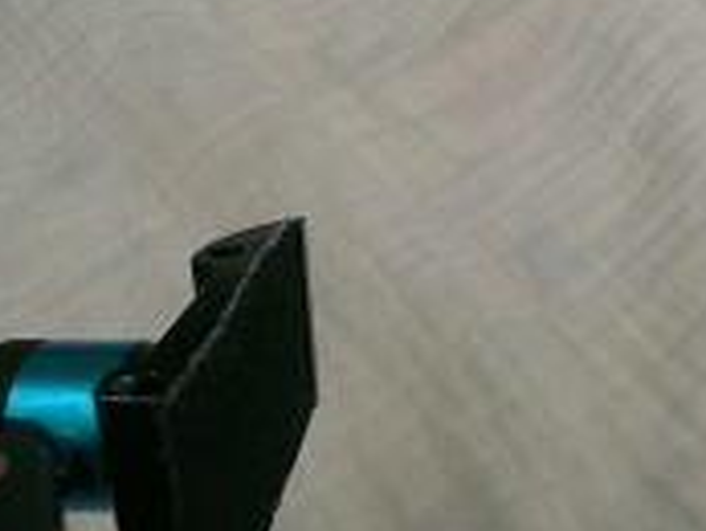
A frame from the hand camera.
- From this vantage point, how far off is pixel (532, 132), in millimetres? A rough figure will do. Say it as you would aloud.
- Two hundred five millimetres
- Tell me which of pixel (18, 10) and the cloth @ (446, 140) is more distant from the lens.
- Pixel (18, 10)
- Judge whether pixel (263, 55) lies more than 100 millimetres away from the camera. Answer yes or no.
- Yes
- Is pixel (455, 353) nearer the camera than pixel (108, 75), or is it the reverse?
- Pixel (455, 353)
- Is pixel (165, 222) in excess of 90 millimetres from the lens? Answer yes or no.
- Yes
